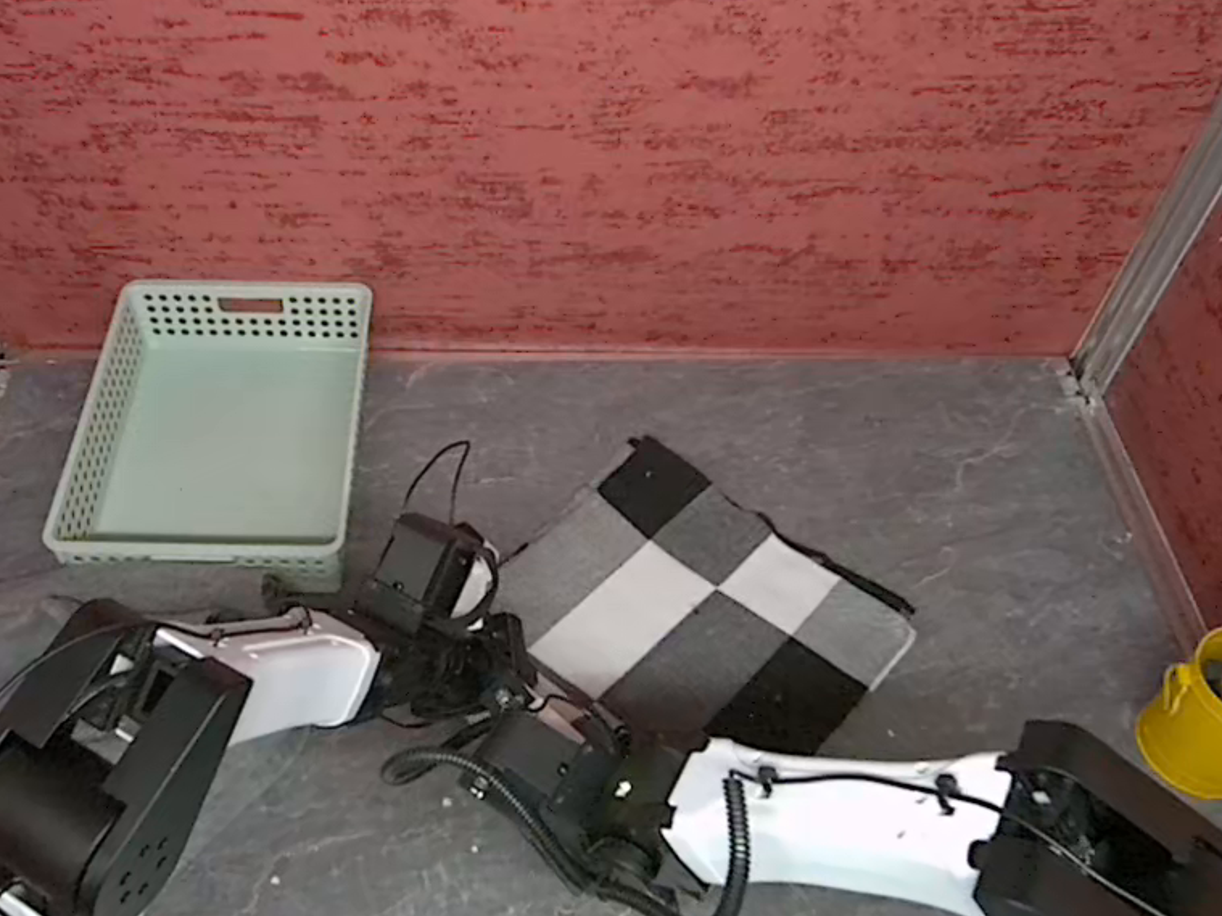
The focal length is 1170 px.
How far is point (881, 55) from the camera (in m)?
0.990
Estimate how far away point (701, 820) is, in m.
0.598
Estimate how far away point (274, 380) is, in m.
1.219
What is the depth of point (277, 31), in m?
0.969
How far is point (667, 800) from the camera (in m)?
0.622
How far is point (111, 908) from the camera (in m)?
0.511
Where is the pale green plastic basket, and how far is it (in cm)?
(216, 424), 119.6 cm
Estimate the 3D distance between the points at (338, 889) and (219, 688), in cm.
41.5
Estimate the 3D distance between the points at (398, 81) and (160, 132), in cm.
22.5
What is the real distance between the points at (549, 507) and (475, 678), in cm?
27.8
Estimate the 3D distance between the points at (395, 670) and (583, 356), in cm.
60.2
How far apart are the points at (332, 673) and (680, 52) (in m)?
0.611
